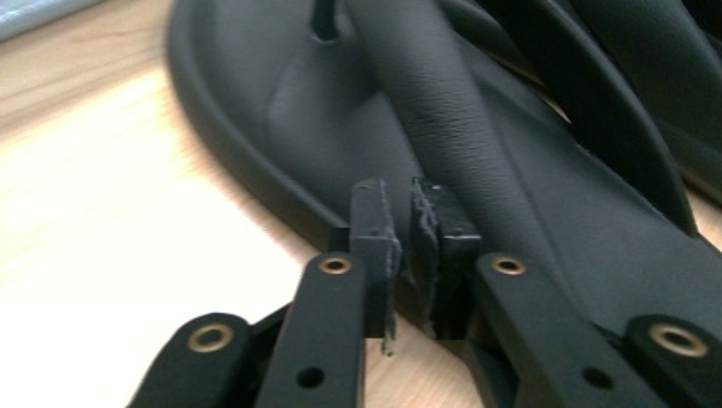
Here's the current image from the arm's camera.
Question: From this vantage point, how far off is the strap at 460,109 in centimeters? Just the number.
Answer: 10.1

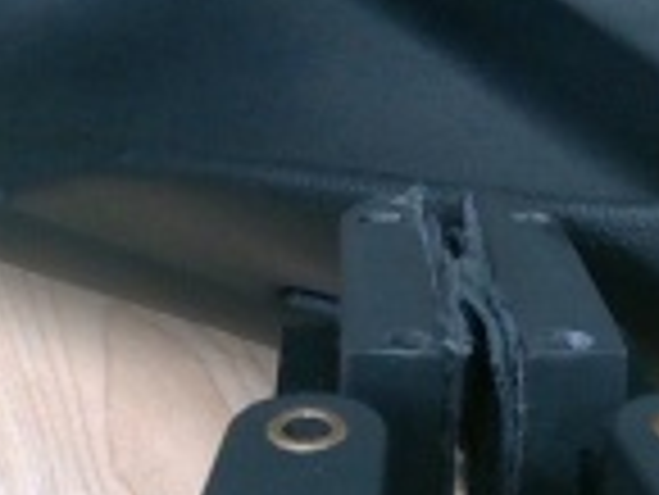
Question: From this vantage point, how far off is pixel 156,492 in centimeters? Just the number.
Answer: 16.9

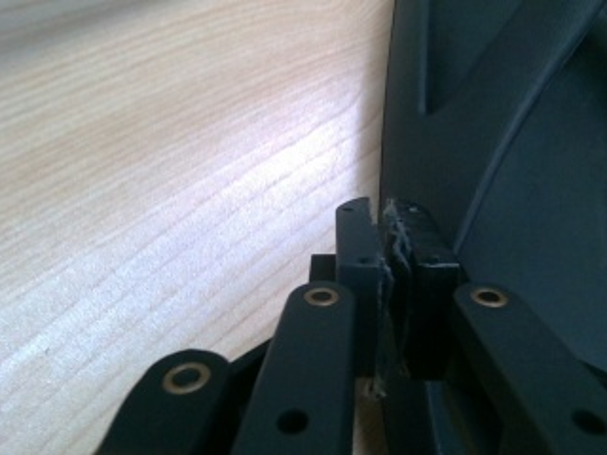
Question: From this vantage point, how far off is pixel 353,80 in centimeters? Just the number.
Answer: 16.1

